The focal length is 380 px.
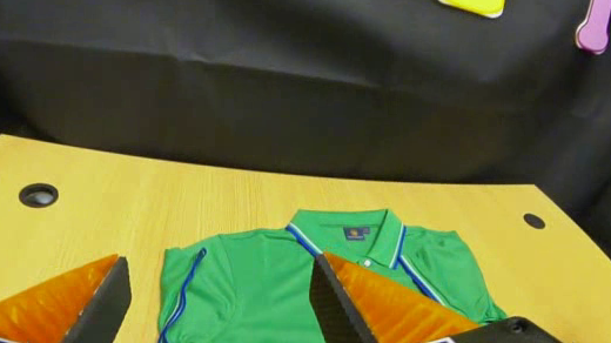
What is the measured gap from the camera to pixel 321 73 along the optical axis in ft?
1.71

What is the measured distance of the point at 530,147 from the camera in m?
0.71

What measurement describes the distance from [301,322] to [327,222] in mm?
187

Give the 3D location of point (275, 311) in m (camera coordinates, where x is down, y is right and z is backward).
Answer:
(0.158, -0.023, -0.348)

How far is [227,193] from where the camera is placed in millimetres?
517

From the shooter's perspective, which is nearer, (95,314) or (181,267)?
(95,314)

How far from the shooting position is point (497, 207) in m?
0.65

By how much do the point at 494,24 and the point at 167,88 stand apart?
1.778 feet

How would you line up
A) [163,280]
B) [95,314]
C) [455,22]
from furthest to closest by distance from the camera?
[455,22] > [163,280] > [95,314]

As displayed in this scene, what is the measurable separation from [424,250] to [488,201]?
0.27 m

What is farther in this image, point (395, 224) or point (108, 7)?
point (395, 224)

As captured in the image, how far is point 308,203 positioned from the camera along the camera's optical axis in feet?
1.78

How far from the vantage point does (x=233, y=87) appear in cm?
51.3

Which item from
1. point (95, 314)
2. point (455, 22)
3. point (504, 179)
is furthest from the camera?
point (504, 179)

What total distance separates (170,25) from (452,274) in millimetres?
536

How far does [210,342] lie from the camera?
0.973ft

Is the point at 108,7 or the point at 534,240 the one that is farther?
the point at 534,240

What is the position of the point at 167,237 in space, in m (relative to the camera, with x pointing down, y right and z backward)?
(0.091, -0.154, -0.405)

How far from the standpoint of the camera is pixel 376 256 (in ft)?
1.50

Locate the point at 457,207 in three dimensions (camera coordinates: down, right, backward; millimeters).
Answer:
(79, 269, -624)

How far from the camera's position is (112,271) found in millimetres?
128

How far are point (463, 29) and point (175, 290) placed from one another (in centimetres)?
57.0

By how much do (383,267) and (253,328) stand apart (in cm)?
18.9
